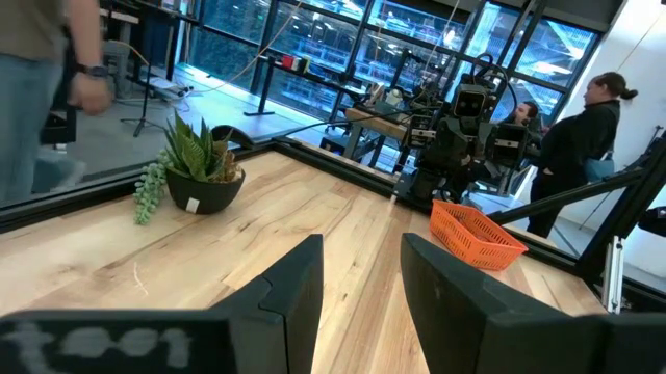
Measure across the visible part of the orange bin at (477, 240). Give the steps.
Real size ≈ 16.0 cm
Edges: (433, 207), (508, 264)
Size in the image = √((508 − 433)² + (264 − 207)²) = 94 px
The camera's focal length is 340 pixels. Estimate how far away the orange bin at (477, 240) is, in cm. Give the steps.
Distance = focal length × real size / size in the image = 340 × 16.0 / 94 = 57.9 cm
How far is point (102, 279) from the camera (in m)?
0.299
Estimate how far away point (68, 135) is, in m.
2.063
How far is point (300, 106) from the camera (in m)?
4.213
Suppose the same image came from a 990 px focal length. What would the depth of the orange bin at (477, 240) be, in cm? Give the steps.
Distance = focal length × real size / size in the image = 990 × 16.0 / 94 = 168.5 cm
